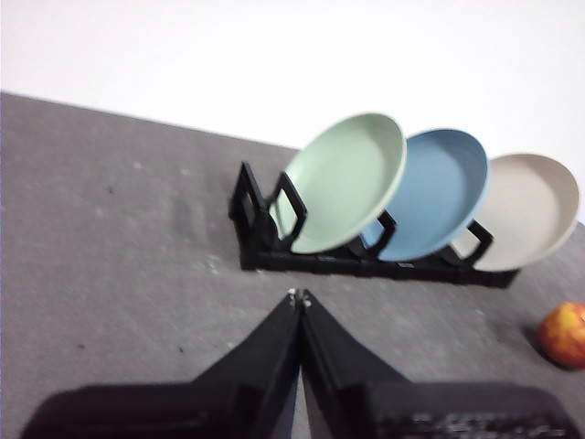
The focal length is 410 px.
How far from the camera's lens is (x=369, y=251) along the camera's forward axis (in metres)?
0.516

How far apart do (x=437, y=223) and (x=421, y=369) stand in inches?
6.76

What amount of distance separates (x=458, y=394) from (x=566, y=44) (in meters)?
1.065

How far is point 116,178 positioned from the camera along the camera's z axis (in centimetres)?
53.0

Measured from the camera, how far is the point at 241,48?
723 millimetres

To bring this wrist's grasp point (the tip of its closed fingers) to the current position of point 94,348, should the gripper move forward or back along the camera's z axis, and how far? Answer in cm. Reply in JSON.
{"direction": "forward", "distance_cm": 18.3}

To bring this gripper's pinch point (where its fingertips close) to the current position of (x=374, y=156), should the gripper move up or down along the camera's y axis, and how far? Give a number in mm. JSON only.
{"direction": "up", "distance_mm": 103}

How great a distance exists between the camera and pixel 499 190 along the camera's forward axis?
25.01 inches

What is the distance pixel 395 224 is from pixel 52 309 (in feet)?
1.153

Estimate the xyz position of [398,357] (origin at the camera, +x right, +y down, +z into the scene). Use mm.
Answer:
(97, 135, 411)

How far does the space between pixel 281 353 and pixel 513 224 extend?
1.935ft

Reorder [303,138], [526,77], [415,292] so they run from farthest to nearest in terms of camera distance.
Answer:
[526,77] → [303,138] → [415,292]

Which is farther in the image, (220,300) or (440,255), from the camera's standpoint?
(440,255)

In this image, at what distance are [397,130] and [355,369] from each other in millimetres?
418

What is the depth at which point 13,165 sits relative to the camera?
485 millimetres

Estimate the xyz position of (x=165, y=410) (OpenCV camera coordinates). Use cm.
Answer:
(-1.7, 2.4, 5.3)

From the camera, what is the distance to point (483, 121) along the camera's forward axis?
0.948 m

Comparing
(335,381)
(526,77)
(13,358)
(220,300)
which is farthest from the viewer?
(526,77)

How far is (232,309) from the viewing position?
0.395 metres

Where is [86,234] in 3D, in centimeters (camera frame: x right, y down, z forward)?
(-21.5, 1.5, 42.2)

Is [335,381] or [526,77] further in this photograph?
[526,77]

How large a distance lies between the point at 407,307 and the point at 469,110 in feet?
1.987

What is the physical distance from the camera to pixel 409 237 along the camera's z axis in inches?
20.10

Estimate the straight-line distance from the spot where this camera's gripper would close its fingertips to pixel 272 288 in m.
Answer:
0.313

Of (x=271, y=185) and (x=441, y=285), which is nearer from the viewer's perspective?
(x=441, y=285)

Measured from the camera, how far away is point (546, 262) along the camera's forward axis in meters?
0.730

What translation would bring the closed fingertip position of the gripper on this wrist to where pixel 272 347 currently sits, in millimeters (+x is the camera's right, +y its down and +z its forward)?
(-6, 2, -40)
